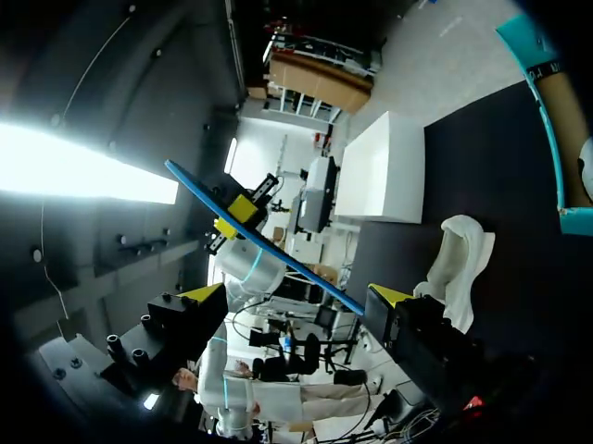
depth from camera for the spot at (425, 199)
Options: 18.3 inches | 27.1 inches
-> 18.3 inches
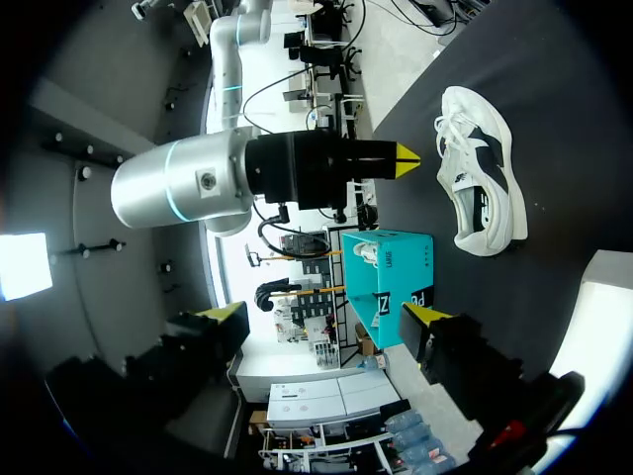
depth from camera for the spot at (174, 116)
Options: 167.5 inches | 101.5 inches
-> 101.5 inches
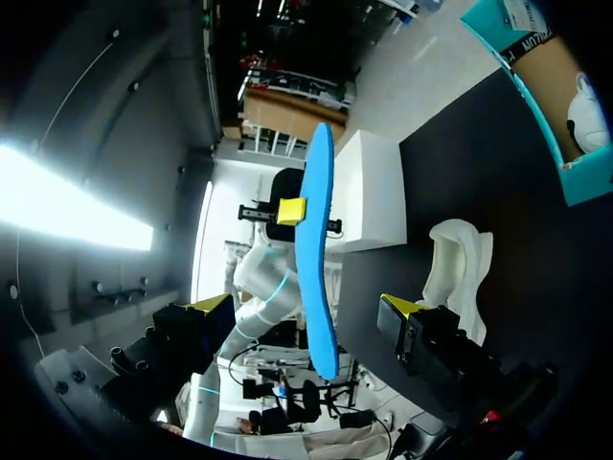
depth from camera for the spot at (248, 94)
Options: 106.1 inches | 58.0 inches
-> 106.1 inches
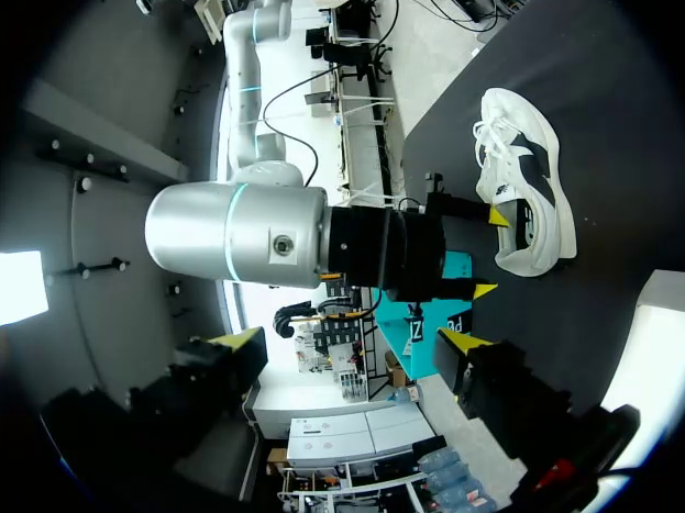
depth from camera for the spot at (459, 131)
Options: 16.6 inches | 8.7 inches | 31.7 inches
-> 16.6 inches
